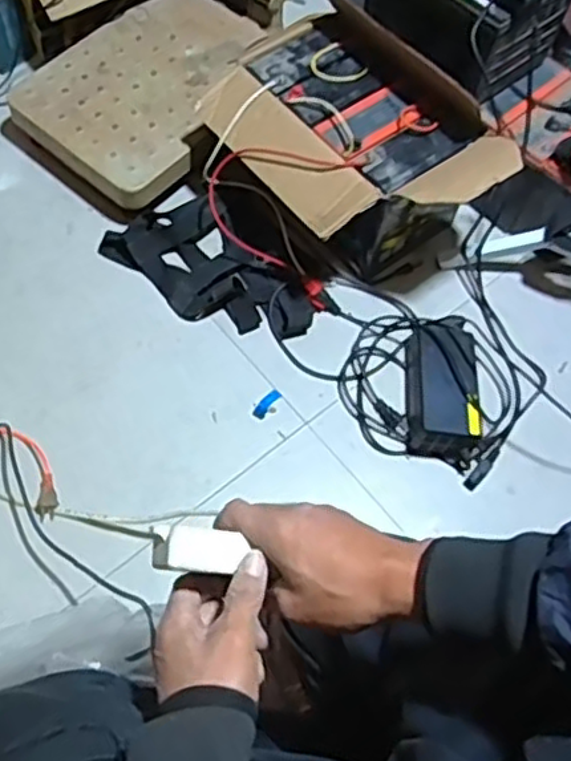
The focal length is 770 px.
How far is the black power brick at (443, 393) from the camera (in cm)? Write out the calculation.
Endpoints: (451, 317), (455, 467)
Actual span: about 20.8 cm
Apparent span = sqrt((455 - 451)^2 + (467 - 317)^2) = 150 px
Depth = focal length * actual span / apparent span = 770 * 20.8 / 150 = 106.8 cm
